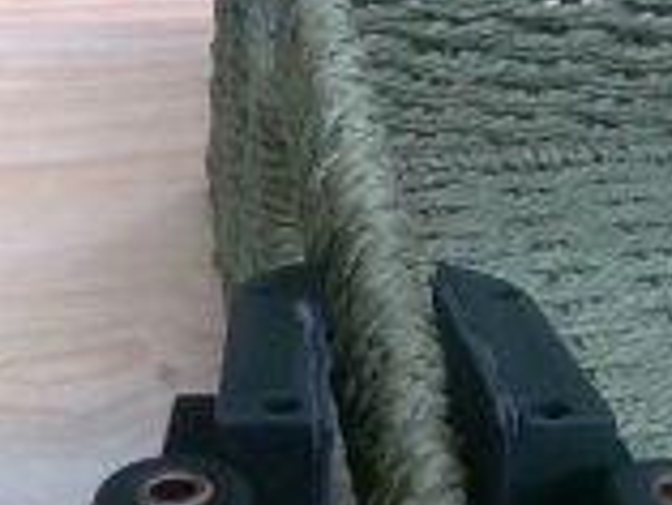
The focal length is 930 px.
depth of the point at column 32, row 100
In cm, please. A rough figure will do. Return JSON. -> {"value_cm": 26}
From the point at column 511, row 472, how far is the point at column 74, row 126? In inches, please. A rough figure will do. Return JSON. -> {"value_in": 8}
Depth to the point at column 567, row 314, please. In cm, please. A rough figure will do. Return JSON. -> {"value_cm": 23}
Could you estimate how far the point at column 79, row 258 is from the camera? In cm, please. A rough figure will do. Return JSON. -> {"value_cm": 23}
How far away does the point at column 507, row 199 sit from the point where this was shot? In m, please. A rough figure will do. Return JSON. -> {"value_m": 0.25}
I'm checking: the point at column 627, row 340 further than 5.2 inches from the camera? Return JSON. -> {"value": true}
